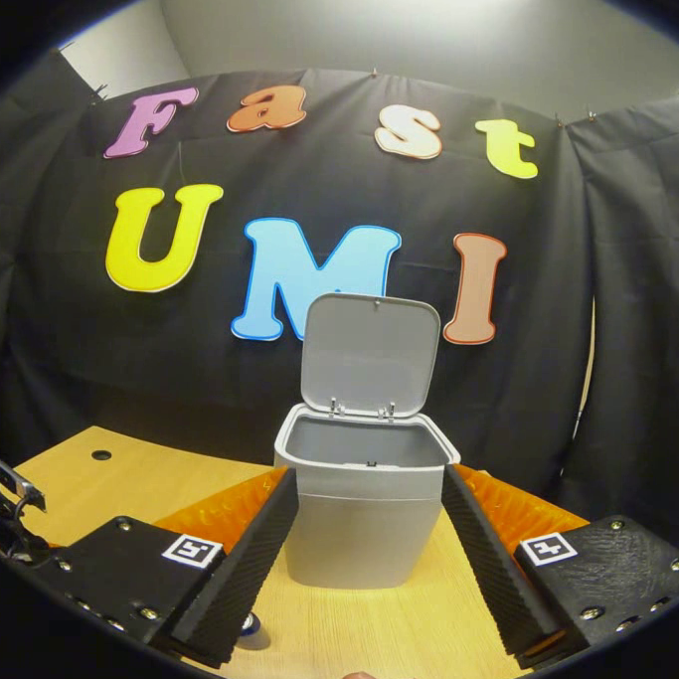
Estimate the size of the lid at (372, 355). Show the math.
Actual size ~ 18.4 cm
Opposite edges: (304, 347), (434, 363)
Size in pixels = sqrt((434 - 304)**2 + (363 - 347)**2) = 131 px
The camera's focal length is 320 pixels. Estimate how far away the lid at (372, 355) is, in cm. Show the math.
Depth = focal length * actual size / size in pixels = 320 * 18.4 / 131 = 44.9 cm
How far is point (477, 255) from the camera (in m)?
0.709
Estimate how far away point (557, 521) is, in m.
0.080
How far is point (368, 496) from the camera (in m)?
0.258
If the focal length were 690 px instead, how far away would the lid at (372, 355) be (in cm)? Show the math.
Depth = focal length * actual size / size in pixels = 690 * 18.4 / 131 = 96.9 cm
